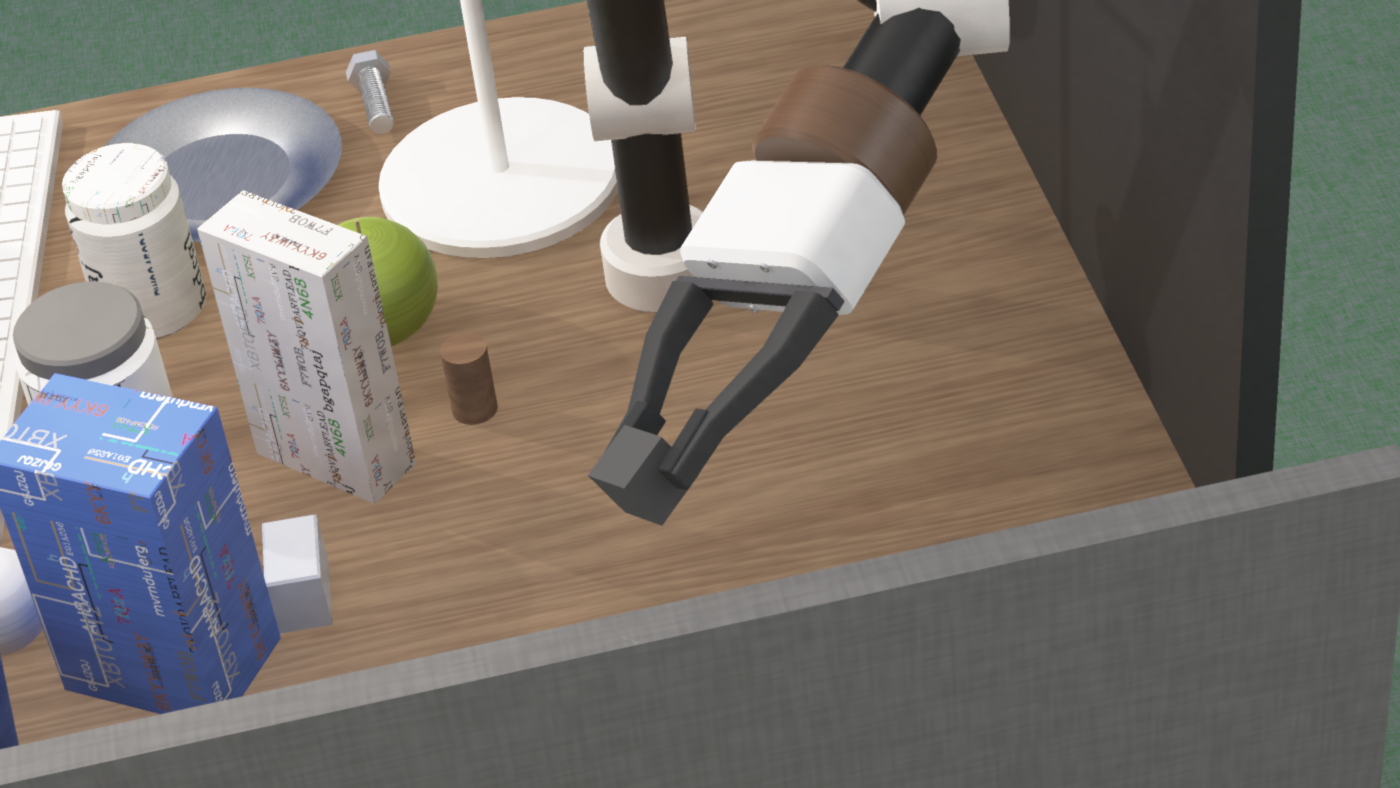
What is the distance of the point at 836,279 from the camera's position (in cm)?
119.4

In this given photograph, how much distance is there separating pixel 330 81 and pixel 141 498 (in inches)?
23.20

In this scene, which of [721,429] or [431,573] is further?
[431,573]

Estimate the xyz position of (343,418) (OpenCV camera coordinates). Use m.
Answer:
(-0.192, 0.013, 1.516)

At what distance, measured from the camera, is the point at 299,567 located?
1466 mm

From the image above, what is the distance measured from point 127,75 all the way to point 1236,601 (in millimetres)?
2253

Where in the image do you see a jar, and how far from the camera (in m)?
(135, 232), 1.618 m

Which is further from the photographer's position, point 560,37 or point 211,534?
point 560,37

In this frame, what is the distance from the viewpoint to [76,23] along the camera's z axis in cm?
335.8

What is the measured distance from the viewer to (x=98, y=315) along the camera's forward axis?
1.516 metres

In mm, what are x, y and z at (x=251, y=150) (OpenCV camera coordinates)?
(-287, -156, 1804)

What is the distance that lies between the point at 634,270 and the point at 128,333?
29.9 centimetres

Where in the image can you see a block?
(297, 573)

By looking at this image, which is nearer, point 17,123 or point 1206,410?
point 1206,410

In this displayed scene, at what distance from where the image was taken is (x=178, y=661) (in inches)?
55.50

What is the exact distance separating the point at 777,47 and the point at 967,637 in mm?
700

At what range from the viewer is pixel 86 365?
149.2 centimetres

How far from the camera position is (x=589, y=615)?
4.836ft

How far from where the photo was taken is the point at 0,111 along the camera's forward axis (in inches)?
127.35
